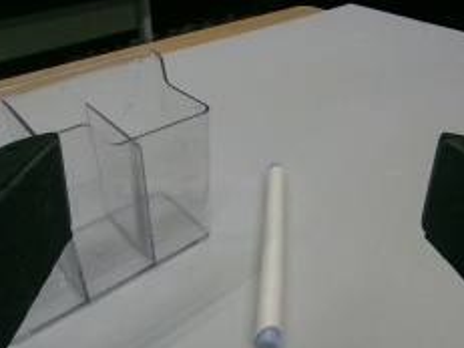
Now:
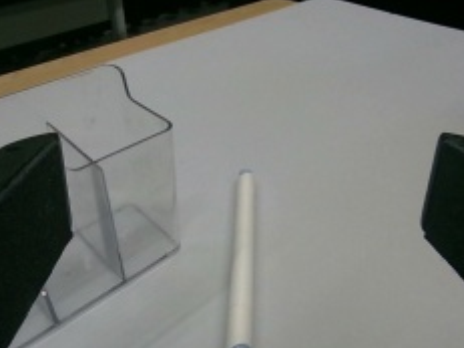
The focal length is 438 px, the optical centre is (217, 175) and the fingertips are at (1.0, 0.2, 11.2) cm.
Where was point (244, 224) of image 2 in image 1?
[274, 214]
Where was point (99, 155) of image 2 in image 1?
[137, 133]
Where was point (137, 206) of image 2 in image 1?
[167, 194]
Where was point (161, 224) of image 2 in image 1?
[192, 212]
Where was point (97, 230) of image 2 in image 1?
[131, 213]
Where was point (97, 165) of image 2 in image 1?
[135, 143]
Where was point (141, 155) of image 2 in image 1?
[177, 138]
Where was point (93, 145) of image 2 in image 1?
[130, 125]
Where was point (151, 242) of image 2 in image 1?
[181, 228]
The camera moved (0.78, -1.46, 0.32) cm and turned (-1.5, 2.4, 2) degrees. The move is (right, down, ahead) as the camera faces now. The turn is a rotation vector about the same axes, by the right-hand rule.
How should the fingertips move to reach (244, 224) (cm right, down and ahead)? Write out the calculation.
Match in image 1: (274, 214)
Lens distortion: small
Without the rotation = (274, 214) rotated by (1.5, -2.4, -2) degrees = (256, 201)
Parallax in y = 201 - 224 = -23 px
Pixels from centre = 201 - 175 = 26 px
Depth = (focal length × move down - pixels from centre × move ahead) / parallax = (438 × (-1.46) - 26 × 0.32) / (-23) = (-639.48 - 8.32) / (-23) = -647.8 / (-23) = 28.2 cm
Right of the camera = (x - centre x) × depth / focal length = (244 - 217) × 28.2 / 438 = 1.7 cm
Down from the camera = (y - centre y) × depth / focal length = (224 - 175) × 28.2 / 438 = 3.2 cm
From the fingertips = (right, down, depth) - fingertips = (1.7, 3.2, 28.2) - (1.0, 0.2, 11.2) = (0.7, 3.0, 17.0) cm
If I closed now, would that point be between the fingertips? no
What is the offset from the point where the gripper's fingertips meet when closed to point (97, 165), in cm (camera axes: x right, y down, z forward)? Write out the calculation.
Match in image 1: (135, 143)
Lens distortion: small
Without the rotation = (135, 143) rotated by (1.5, -2.4, -2) degrees = (114, 134)
Parallax in y = 134 - 165 = -31 px
Pixels from centre = 134 - 175 = -41 px
Depth = (focal length × move down - pixels from centre × move ahead) / parallax = (438 × (-1.46) - (-41) × 0.32) / (-31) = (-639.48 - (-13.12)) / (-31) = -626.36 / (-31) = 20.2 cm
Right of the camera = (x - centre x) × depth / focal length = (97 - 217) × 20.2 / 438 = -5.5 cm
Down from the camera = (y - centre y) × depth / focal length = (165 - 175) × 20.2 / 438 = -0.5 cm
From the fingertips = (right, down, depth) - fingertips = (-5.5, -0.5, 20.2) - (1.0, 0.2, 11.2) = (-6.5, -0.7, 9.0) cm
If I closed now, would that point be between the fingertips? no
